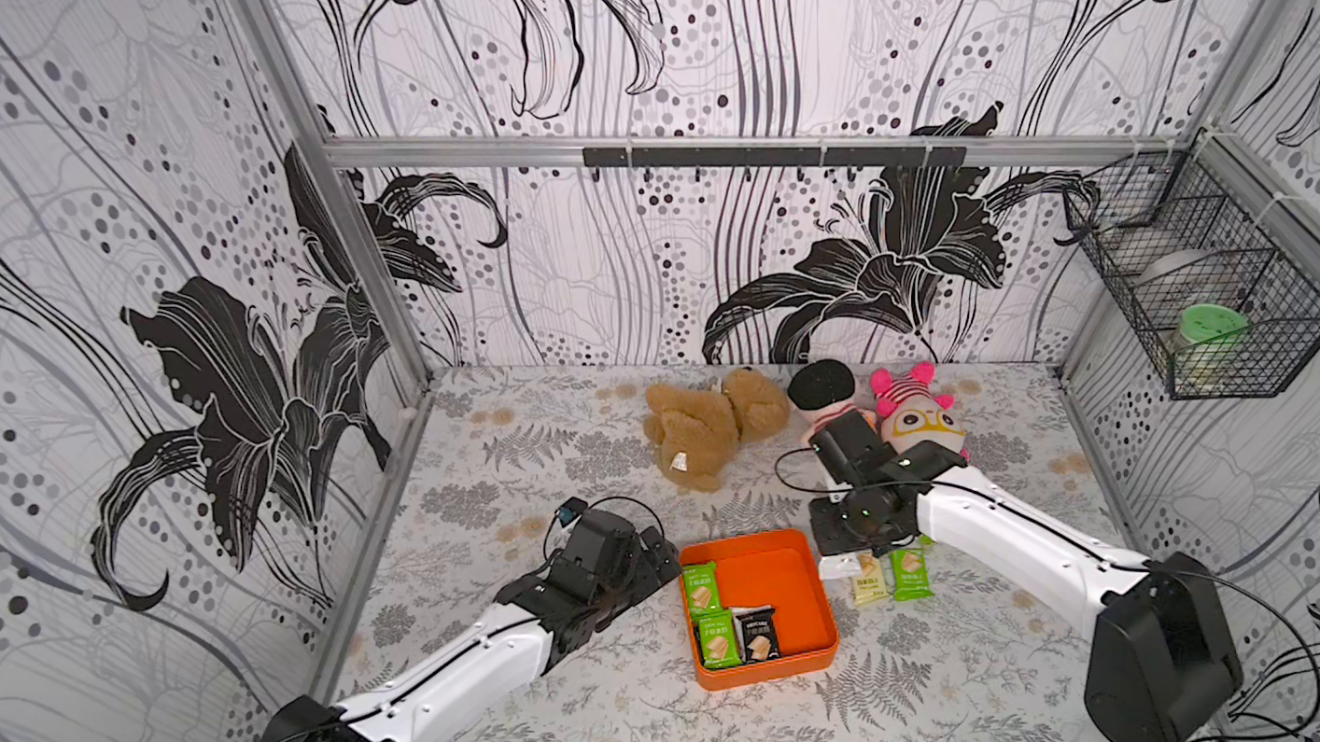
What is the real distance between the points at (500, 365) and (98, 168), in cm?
67.7
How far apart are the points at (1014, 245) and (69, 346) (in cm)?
117.1
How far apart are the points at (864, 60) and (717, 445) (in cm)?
55.1
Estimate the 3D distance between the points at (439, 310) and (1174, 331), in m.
1.091
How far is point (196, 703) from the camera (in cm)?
75.4
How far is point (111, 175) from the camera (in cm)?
62.3
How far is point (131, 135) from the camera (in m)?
0.644
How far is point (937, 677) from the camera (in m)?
0.886
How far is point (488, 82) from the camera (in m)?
0.882
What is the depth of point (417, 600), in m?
0.963
